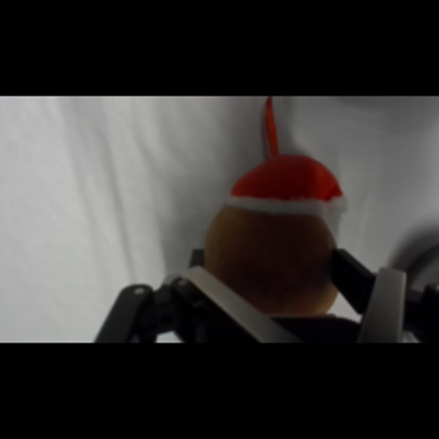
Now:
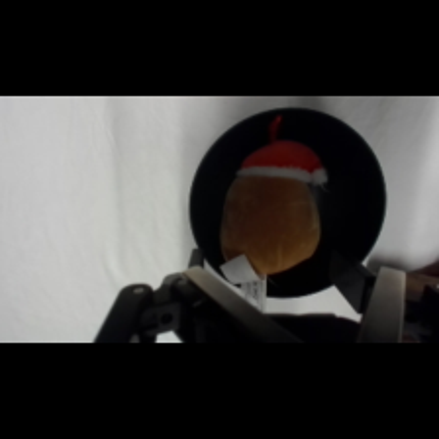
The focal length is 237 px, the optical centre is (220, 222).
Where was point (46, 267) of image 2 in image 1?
[52, 163]
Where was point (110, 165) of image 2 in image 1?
out of view
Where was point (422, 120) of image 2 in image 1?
out of view
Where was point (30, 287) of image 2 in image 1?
[34, 199]
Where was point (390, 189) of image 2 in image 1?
out of view
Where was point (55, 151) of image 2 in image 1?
out of view
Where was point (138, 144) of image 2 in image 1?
out of view
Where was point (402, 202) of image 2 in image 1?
out of view
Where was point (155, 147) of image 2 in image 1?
out of view
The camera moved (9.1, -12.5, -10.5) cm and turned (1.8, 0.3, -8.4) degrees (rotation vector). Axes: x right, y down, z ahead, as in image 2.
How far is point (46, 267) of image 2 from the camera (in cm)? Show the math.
Match in image 1: (52, 163)
Lens distortion: small
Corrected for the turn = (52, 163) rotated by (-1.8, -0.3, 8.4) degrees = (61, 147)
Parallax in y = 147 − 267 = -120 px
Pixels from centre = 147 − 222 = -75 px
Depth = (focal length × move down − pixels from centre × move ahead) ÷ parallax = (237 × (-12.5) − (-75) × (-10.5)) ÷ (-120) = (-2962.5 − 787.5) ÷ (-120) = -3750 ÷ (-120) = 31.2 cm
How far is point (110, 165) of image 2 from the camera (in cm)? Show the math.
Match in image 1: out of view, so can't triangulate
Estimated depth ≈ 27.9 cm
